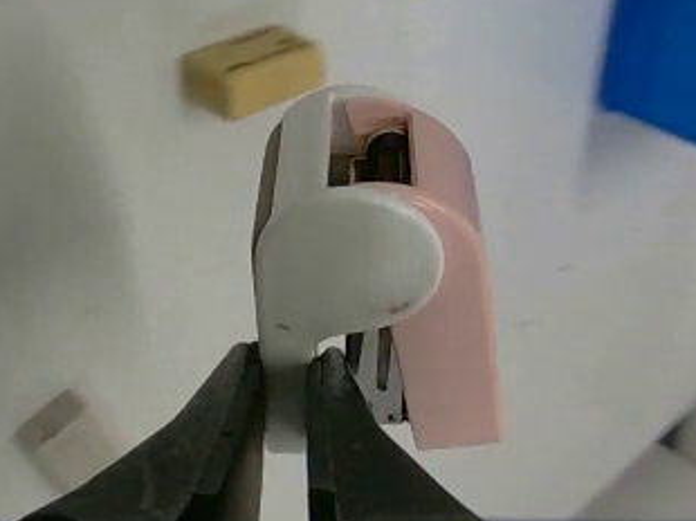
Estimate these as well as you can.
> Find the distance between the small grey-white scrap at (63, 423) and the camera.
approximately 9.9 in
> Find the distance between pixel (160, 257) and the camera.
approximately 10.3 in
> Find the distance between pixel (95, 270) and the camera.
approximately 9.7 in
